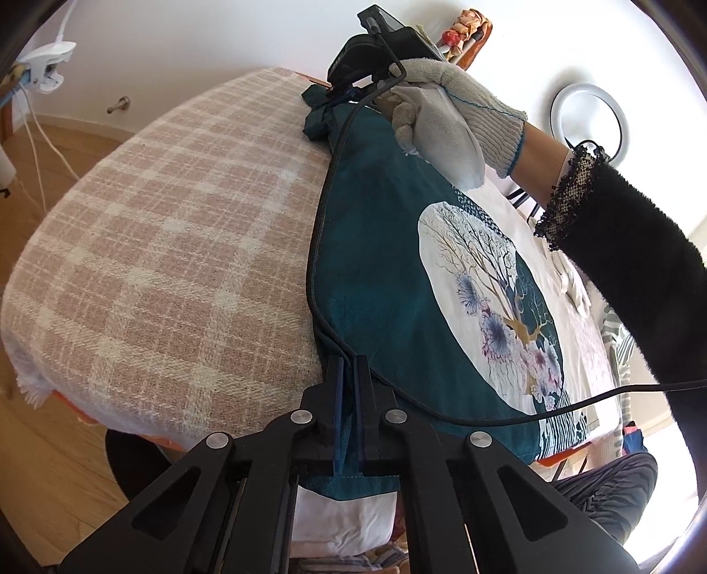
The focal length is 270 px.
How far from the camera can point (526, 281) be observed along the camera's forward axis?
325 millimetres

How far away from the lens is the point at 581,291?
20.23 inches

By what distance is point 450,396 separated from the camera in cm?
15.2

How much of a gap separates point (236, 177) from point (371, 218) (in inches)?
4.28

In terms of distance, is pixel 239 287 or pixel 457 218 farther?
pixel 457 218

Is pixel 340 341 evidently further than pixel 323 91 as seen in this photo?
No

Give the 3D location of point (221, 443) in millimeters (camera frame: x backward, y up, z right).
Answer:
(-63, -43, -36)

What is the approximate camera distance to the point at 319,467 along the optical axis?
0.07 meters

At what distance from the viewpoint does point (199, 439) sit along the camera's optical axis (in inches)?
3.50

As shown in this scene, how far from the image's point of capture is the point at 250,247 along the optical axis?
148 millimetres

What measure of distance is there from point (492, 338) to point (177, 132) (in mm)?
329

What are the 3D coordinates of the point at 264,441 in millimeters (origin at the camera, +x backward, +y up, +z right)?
(-67, -43, -24)

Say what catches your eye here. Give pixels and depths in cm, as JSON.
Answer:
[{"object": "white glove", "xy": [575, 287], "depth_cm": 45.3}, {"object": "pink plaid blanket", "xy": [177, 247], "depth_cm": 12.6}, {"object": "dark teal T-shirt", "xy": [389, 247], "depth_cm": 19.8}]

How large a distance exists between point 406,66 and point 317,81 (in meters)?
0.40

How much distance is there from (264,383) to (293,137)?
0.23 m

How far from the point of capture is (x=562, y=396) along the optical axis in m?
0.23

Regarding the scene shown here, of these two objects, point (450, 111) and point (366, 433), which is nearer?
point (366, 433)

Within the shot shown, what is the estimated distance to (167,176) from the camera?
0.478 feet
